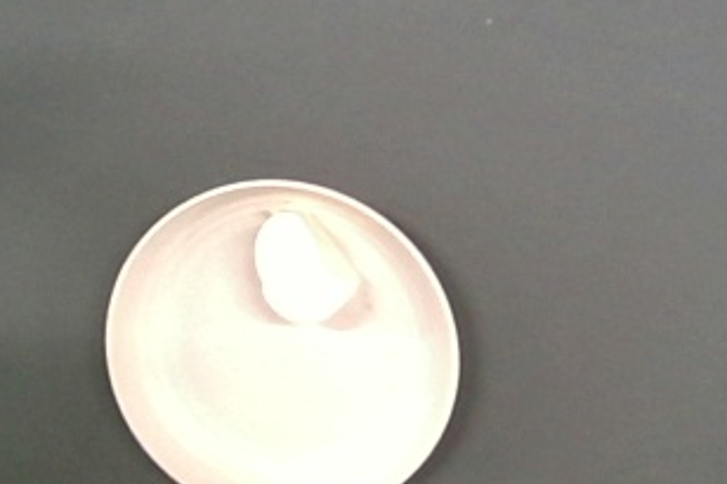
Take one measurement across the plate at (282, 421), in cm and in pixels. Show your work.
True size ≈ 19.4 cm
Opposite edges: (107, 350), (456, 350)
Size in the image = 456 − 107 = 349 px
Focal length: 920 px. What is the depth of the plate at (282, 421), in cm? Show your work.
Depth = focal length × true size / size in the image = 920 × 19.4 / 349 = 51.1 cm
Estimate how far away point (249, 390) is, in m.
0.530
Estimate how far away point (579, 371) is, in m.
0.525
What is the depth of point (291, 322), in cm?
52.0
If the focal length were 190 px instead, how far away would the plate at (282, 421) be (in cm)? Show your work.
Depth = focal length × true size / size in the image = 190 × 19.4 / 349 = 10.6 cm
